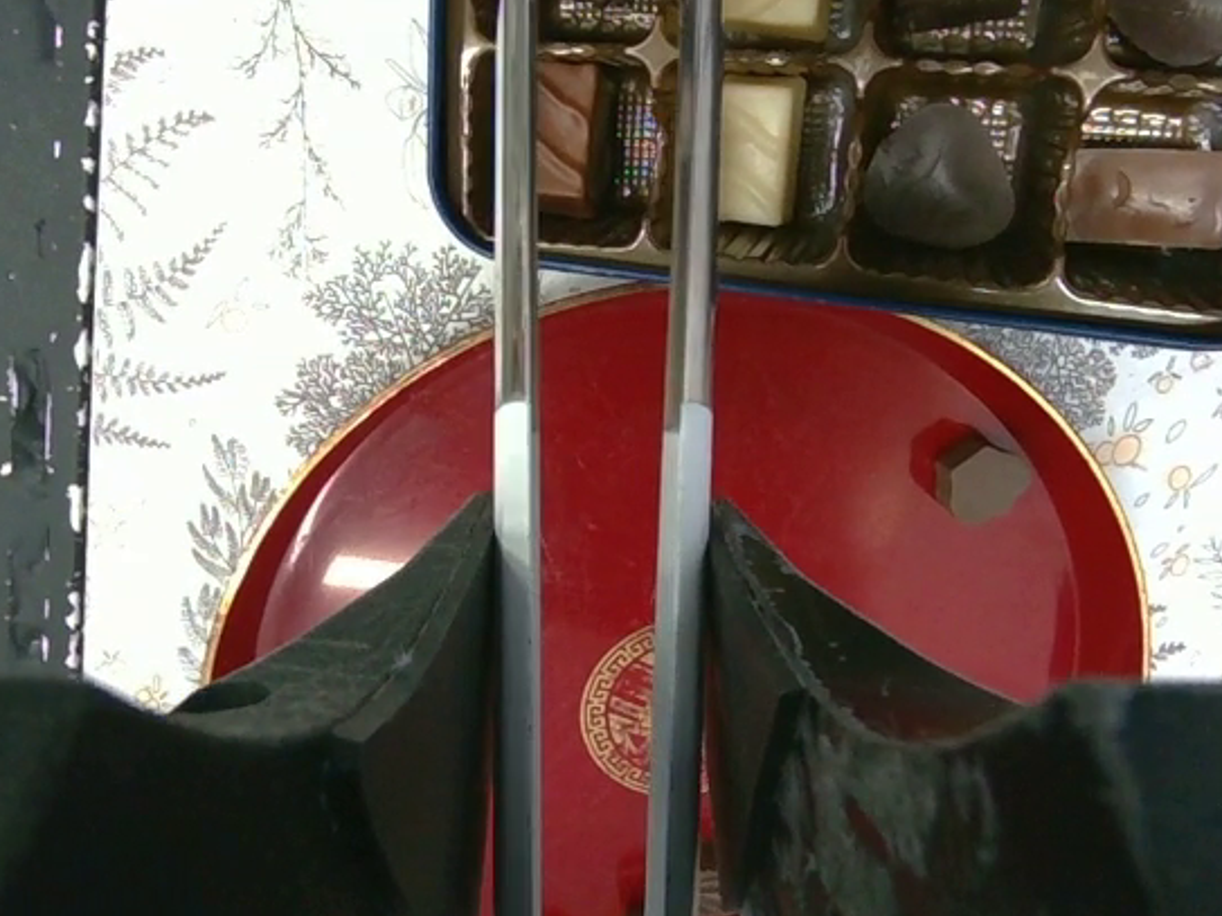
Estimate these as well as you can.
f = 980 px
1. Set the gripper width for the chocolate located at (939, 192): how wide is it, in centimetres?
3.2 centimetres
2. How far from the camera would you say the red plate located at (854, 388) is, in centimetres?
30.1 centimetres
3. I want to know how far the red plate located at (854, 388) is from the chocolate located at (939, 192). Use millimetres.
98 millimetres
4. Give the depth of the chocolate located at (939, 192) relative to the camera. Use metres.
0.213 metres
